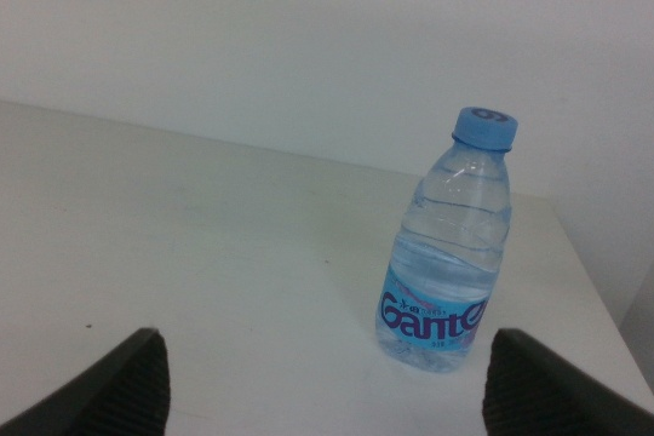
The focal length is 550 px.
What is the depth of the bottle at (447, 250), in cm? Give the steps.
Physical size ~ 16.4 cm
Edge pixels: (418, 366), (484, 110)
Size in pixels = sqrt((484 - 418)**2 + (366 - 110)**2) = 264 px
Distance = focal length * physical size / size in pixels = 550 * 16.4 / 264 = 34.2 cm
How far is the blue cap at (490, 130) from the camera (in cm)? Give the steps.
Physical size ~ 3.0 cm
Edge pixels: (458, 119), (513, 138)
Size in pixels = sqrt((513 - 458)**2 + (138 - 119)**2) = 58 px
Distance = focal length * physical size / size in pixels = 550 * 3.0 / 58 = 28.4 cm
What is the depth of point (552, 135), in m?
0.606
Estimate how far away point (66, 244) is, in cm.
42.4
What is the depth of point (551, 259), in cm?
51.6
